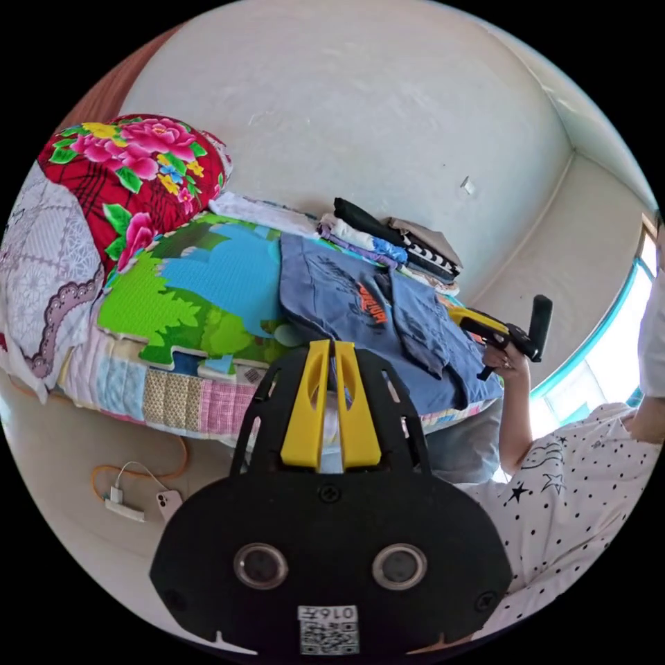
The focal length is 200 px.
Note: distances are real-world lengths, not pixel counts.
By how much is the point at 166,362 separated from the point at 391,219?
1.354m

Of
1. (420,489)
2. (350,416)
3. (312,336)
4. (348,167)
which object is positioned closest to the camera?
(420,489)

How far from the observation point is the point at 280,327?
0.327 metres

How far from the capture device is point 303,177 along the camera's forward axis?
0.876 m

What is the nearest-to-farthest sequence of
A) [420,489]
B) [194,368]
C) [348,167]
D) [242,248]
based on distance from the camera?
[420,489]
[194,368]
[242,248]
[348,167]

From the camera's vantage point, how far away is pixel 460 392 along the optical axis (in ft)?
1.485

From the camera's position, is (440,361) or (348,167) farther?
(348,167)

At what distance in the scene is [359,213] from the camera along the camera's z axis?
880mm

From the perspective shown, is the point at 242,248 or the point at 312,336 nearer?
the point at 312,336

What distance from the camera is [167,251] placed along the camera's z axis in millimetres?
297

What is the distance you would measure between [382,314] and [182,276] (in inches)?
17.77

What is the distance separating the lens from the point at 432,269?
40.61 inches

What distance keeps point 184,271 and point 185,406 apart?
24.4 centimetres

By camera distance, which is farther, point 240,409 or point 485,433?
point 485,433

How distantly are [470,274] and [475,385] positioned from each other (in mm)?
1783

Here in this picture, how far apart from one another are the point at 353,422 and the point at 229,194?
3.730 feet

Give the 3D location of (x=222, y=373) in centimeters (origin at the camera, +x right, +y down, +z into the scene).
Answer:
(-14.4, 4.5, 22.5)

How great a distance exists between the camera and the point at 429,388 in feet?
1.325

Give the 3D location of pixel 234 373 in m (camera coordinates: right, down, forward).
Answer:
(-0.131, 0.046, 0.234)

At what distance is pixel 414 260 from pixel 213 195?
101.9cm

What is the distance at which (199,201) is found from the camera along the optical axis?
0.429 meters

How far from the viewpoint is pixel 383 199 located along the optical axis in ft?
3.457

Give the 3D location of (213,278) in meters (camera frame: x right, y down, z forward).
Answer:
(-0.230, -0.115, 0.320)
